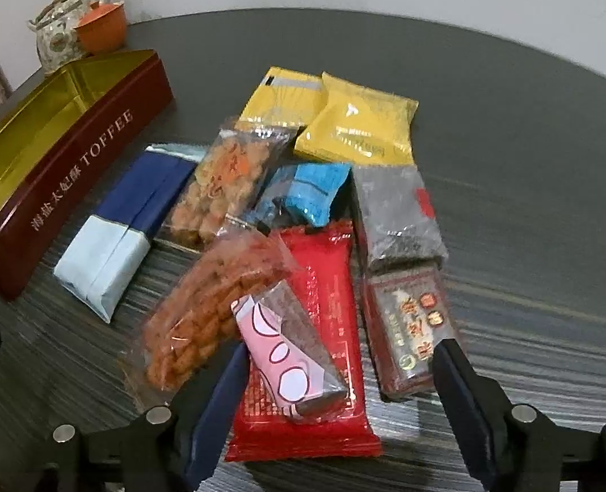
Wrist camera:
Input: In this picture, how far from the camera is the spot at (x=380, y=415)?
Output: Looks like 13.2 cm.
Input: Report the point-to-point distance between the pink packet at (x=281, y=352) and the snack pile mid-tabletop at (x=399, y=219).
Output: The distance is about 8.0 cm.
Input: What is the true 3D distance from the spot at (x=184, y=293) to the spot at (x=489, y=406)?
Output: It's about 12.2 cm.
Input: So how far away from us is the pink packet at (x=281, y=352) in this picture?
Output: Depth: 11.1 cm.
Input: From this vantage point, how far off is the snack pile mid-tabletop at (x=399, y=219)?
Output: I'd say 15.3 cm.
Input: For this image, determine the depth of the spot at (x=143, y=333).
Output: The camera is 14.5 cm from the spot at (x=143, y=333).
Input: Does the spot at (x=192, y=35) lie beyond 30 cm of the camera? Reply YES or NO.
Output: YES
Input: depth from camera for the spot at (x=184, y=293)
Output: Close to 14.3 cm.
